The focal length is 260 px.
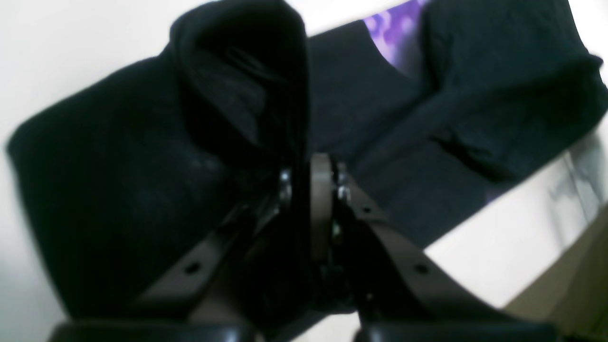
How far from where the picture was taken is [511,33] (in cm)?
22.6

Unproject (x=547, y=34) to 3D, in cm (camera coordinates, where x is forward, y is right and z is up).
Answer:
(23.3, 22.0, 12.8)

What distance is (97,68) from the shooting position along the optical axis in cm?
16.5

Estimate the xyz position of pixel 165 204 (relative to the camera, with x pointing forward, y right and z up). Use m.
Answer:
(0.137, -0.077, -0.017)

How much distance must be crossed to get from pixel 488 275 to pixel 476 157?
0.321 feet

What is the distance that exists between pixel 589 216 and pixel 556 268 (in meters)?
0.066

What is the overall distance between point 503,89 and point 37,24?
13.26 inches

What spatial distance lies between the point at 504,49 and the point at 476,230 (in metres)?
0.157

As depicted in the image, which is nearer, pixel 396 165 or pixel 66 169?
pixel 66 169

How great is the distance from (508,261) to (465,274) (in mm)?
44

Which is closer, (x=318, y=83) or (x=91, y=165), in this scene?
(x=91, y=165)

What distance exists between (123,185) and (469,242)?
24.4cm

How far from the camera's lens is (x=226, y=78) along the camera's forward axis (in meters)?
0.138

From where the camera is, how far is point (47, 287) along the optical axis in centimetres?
15.1

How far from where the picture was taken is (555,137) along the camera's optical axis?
0.230 meters

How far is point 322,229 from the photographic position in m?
0.097

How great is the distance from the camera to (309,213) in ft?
0.314

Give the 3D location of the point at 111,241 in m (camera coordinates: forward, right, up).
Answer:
(0.132, -0.102, -0.035)

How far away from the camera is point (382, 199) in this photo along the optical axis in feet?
0.624

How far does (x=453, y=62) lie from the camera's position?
0.670 ft

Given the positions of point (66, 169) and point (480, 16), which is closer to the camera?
point (66, 169)
